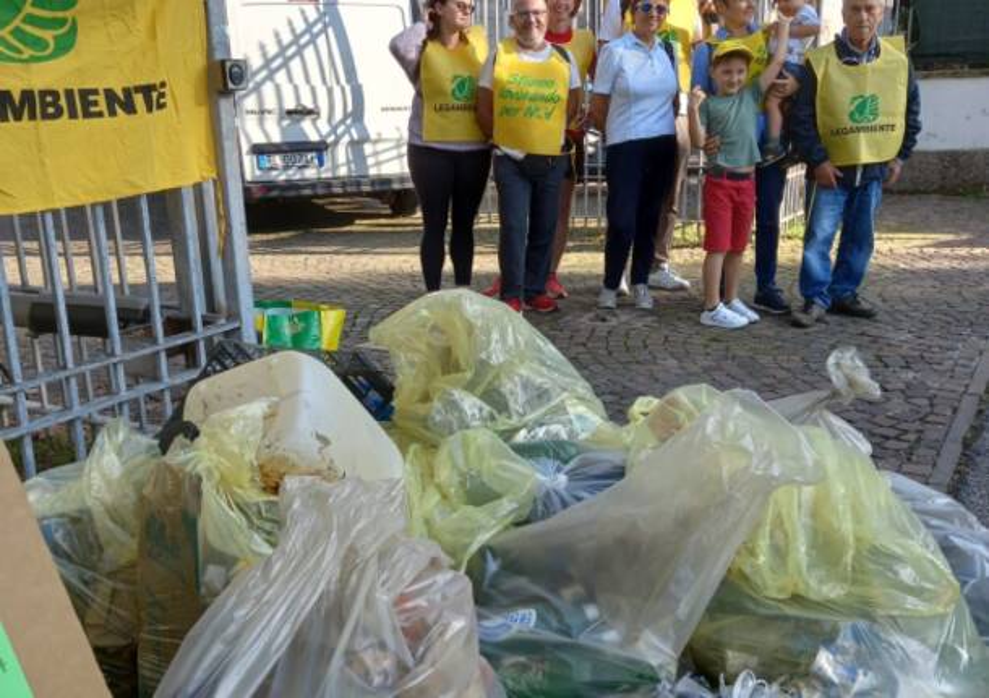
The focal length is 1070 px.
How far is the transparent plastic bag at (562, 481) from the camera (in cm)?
281.2
